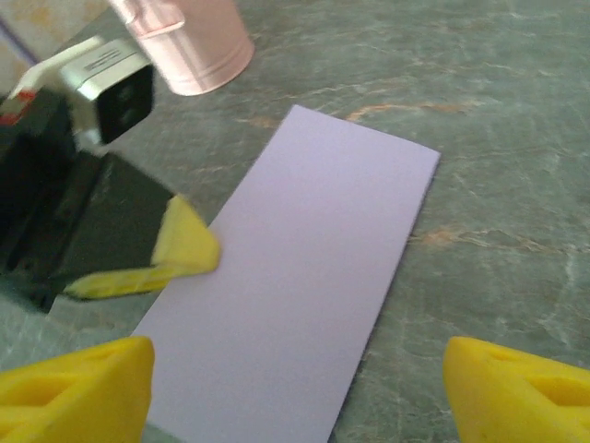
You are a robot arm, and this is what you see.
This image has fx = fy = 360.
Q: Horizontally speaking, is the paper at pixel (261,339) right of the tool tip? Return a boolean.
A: false
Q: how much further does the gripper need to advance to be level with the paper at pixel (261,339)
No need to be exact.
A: 7 centimetres ahead.
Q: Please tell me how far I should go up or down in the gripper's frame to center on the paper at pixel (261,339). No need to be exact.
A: The gripper should go 6 centimetres down.
